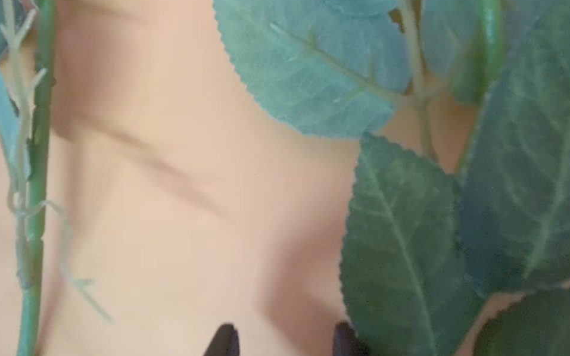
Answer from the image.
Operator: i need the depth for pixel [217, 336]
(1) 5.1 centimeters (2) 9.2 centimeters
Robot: (2)
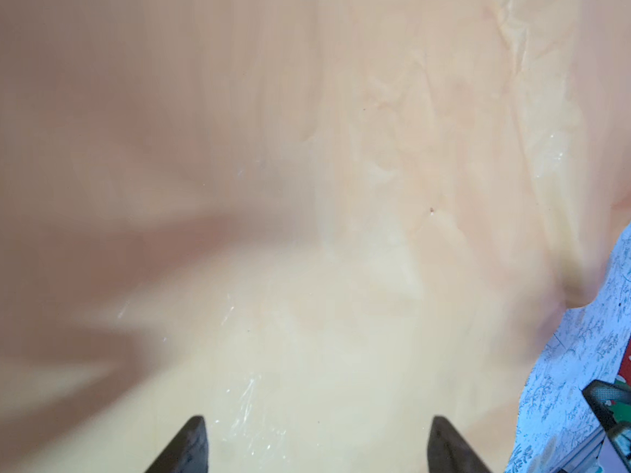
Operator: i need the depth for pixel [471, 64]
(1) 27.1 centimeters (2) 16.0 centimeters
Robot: (2)
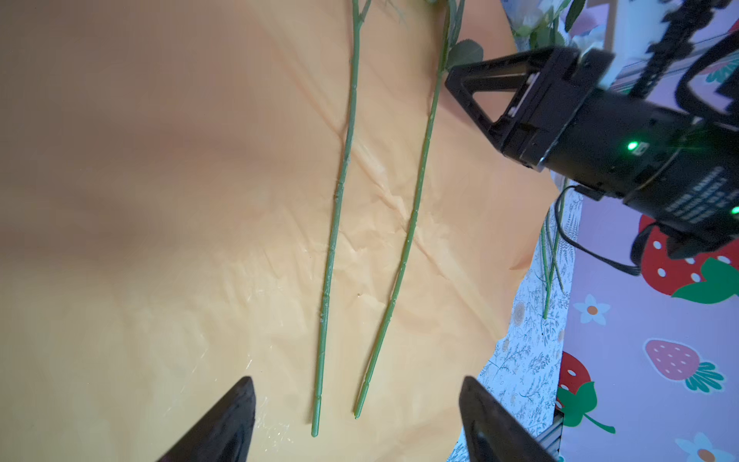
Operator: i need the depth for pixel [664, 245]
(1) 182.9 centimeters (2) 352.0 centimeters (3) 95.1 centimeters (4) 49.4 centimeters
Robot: (4)
